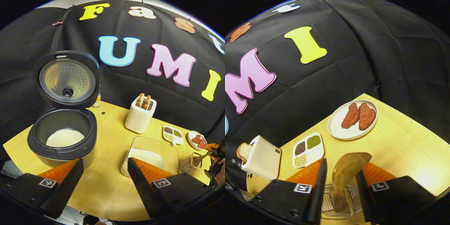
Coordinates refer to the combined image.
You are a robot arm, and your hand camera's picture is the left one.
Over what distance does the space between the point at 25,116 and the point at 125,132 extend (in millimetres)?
890

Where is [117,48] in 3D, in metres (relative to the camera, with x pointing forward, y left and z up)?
(0.599, -0.044, 0.535)

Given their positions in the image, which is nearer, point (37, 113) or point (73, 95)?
point (73, 95)

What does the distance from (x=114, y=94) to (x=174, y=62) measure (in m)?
0.551

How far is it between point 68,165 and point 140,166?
0.094m

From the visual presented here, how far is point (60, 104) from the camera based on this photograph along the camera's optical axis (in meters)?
0.347

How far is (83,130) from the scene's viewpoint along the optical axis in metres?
0.380

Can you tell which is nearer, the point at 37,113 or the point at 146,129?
the point at 146,129

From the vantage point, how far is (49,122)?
0.327m

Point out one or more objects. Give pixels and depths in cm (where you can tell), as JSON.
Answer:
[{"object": "rice cooker", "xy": [62, 140], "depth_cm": 34.1}, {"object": "holder", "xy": [189, 164]}, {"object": "white toaster", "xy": [140, 114], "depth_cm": 47.0}, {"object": "small bottle", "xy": [97, 101]}]

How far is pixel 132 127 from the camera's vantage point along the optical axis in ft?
1.738

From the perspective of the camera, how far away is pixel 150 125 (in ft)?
2.047

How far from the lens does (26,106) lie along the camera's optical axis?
25.78 inches

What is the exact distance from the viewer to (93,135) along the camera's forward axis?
29.0 centimetres

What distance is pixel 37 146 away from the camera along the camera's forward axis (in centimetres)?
20.6

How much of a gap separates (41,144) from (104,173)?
9.96 inches

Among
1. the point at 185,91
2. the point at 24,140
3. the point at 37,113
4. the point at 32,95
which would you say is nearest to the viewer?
the point at 24,140

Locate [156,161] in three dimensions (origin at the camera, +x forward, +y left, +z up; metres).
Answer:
(0.356, -0.194, -0.240)
